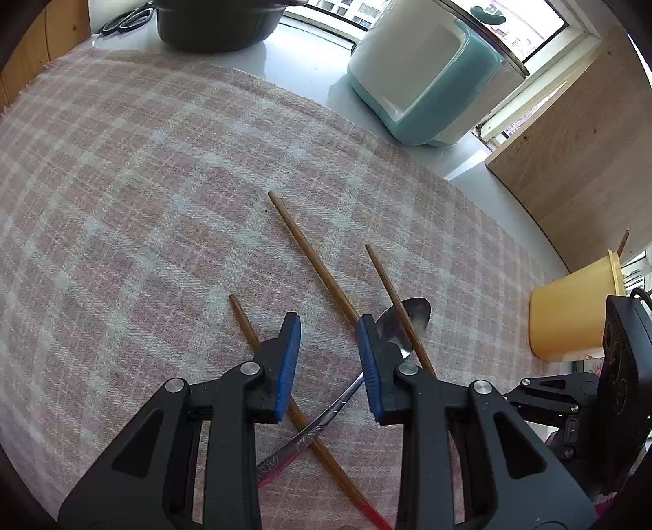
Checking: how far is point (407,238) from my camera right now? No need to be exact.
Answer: ~185 mm.
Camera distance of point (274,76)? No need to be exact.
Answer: ~198 mm.
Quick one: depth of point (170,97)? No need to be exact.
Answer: ~145 mm.
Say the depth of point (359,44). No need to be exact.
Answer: ~203 mm.
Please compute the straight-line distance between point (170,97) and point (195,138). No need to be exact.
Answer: ~61 mm.
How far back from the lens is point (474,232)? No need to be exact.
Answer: ~228 mm.
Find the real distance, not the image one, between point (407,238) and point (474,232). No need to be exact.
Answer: ~100 mm.
